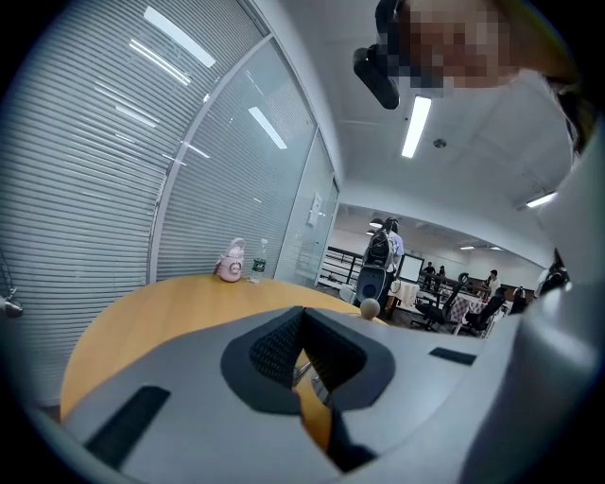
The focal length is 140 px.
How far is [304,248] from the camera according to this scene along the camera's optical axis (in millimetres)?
2086

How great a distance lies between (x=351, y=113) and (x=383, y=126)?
0.840 metres

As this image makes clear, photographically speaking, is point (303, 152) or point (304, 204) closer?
point (303, 152)

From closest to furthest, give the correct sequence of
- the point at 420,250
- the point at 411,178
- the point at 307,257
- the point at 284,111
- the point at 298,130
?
the point at 284,111 < the point at 298,130 < the point at 307,257 < the point at 411,178 < the point at 420,250

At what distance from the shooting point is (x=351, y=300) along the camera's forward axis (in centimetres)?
270.1

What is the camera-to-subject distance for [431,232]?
5.053 m

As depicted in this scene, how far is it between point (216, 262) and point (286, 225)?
2.684 feet

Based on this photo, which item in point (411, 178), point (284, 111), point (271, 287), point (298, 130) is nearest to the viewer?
point (271, 287)

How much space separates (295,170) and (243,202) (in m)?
0.696

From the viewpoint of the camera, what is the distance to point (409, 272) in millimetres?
2106

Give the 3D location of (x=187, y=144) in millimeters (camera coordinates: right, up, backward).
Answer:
(-506, 424, -451)

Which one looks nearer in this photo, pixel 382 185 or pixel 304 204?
pixel 304 204

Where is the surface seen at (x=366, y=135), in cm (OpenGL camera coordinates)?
(137.2, 228.8, -254.1)

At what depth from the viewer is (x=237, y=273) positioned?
64.2 cm

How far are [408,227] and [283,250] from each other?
247.75 inches

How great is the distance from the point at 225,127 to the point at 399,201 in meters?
3.687

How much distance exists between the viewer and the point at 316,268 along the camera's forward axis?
307.1cm

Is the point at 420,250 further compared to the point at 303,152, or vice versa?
the point at 420,250

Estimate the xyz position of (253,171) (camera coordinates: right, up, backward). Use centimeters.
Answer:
(-32.5, 45.8, -86.1)

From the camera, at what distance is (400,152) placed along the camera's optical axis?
2.655 m

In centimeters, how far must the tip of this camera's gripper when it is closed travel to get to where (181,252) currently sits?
75.8

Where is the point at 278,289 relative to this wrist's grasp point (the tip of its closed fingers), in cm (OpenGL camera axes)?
(-13.6, -20.2, -60.3)

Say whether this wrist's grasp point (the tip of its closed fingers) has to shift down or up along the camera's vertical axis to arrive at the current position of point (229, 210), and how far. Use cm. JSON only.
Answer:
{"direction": "up", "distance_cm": 23.4}

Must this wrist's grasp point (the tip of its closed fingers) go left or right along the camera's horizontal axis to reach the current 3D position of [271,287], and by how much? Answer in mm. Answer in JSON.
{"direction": "left", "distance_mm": 172}

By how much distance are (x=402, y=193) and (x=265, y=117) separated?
11.561 feet

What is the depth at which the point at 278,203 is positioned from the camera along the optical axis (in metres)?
1.216

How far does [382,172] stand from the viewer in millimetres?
3202
